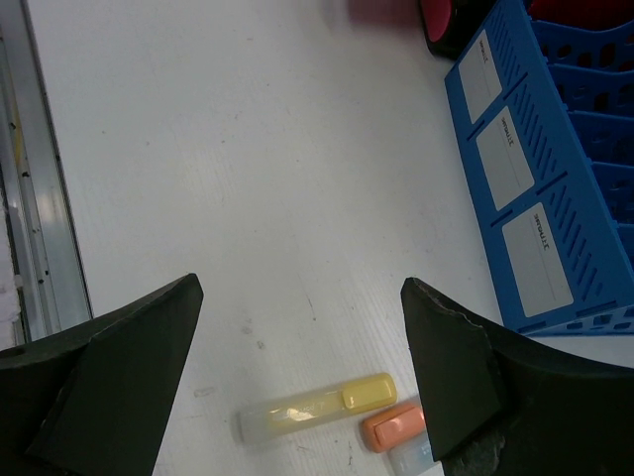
Query: Please determine how far apart the orange highlighter at (394,426) and the yellow highlighter at (317,409) are.
Result: 58 millimeters
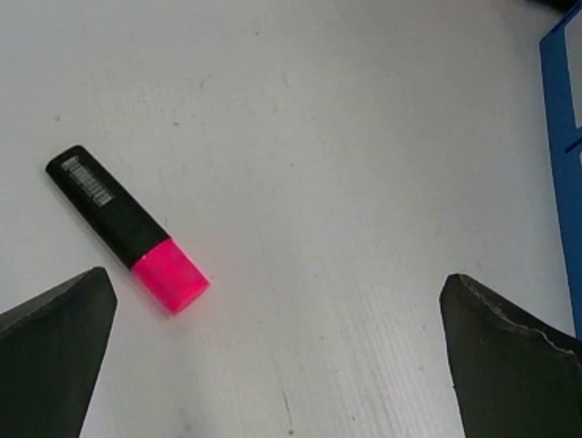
Query: Please determine how far apart the pink-capped black highlighter at (126,227) and the point at (321,207) are.
Result: 115 millimeters
